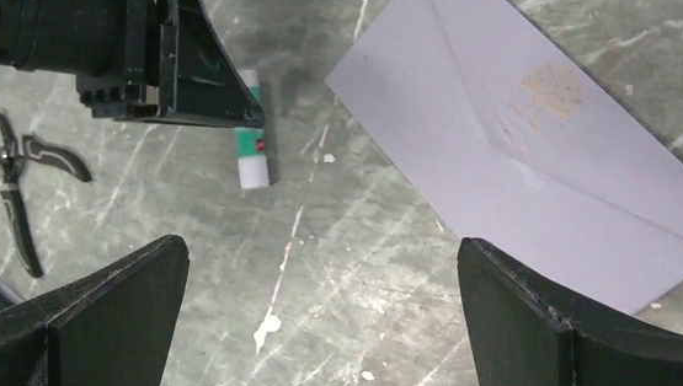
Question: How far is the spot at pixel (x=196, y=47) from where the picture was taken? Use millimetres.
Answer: 313 millimetres

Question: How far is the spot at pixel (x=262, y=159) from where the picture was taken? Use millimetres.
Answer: 366 millimetres

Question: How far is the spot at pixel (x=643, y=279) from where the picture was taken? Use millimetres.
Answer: 263 millimetres

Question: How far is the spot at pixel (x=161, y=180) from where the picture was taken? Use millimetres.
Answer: 432 millimetres

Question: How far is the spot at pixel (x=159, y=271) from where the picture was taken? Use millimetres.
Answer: 127 millimetres

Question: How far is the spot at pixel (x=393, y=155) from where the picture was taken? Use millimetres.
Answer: 329 millimetres

